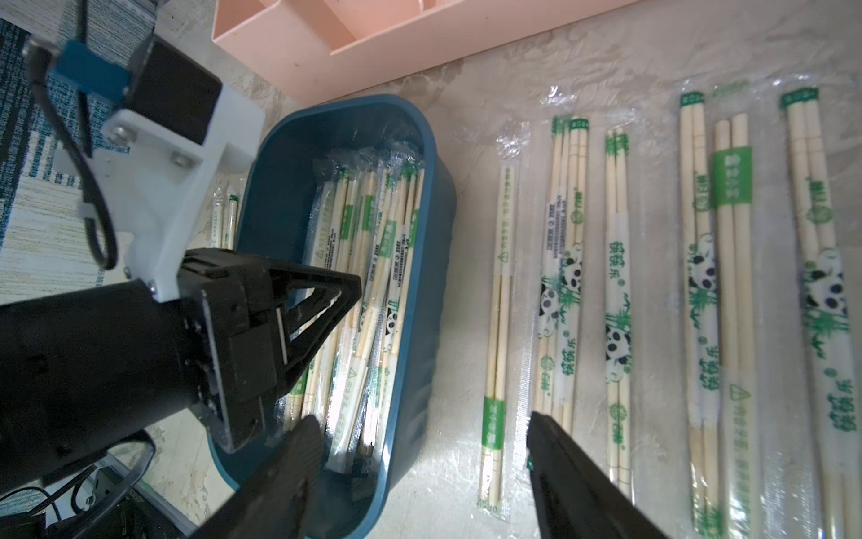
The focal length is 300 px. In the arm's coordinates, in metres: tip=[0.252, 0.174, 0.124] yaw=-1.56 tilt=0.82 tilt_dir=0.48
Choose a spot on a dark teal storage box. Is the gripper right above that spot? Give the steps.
Dark teal storage box: at (354, 124)
Where the gripper would land: (501, 396)
Error right in the picture ≈ -0.080 m
Error up in the picture ≈ 0.169 m
Picture right, in the arm's axes = (cos(yaw), sin(yaw)) = (cos(-1.56), sin(-1.56)) = (0.011, -1.000)
Picture up, in the arm's axes = (-sin(yaw), cos(yaw)) = (1.000, 0.011)
Move = error right × picture right + error up × picture up = -0.080 × (0.011, -1.000) + 0.169 × (1.000, 0.011) = (0.168, 0.082) m
New position = tip + move = (0.252, 0.174) + (0.168, 0.082) = (0.420, 0.256) m
Length of the move = √(0.168² + 0.082²) = 0.187 m
Lined up (within 0.02 m)? 0.187 ≥ 0.02, so no
